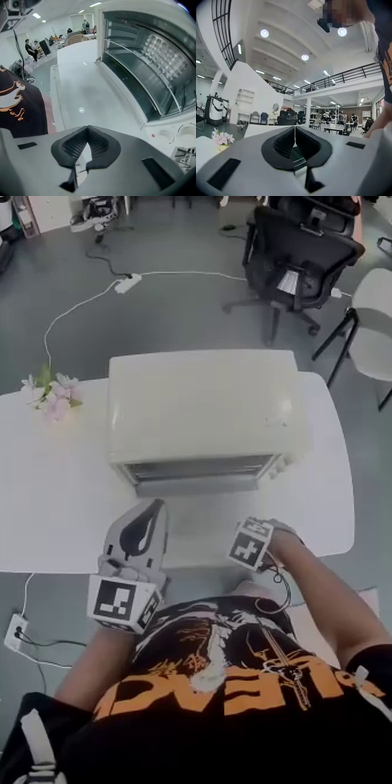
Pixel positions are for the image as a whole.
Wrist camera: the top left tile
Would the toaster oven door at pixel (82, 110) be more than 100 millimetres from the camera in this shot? yes
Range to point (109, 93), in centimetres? Depth: 22.6 centimetres.
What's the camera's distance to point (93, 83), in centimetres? I'd say 24.1 centimetres.
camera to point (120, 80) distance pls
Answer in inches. The camera is 10.3 inches from point (120, 80).
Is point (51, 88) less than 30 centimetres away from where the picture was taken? yes
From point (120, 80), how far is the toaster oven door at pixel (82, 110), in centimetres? I'd say 21.4 centimetres.
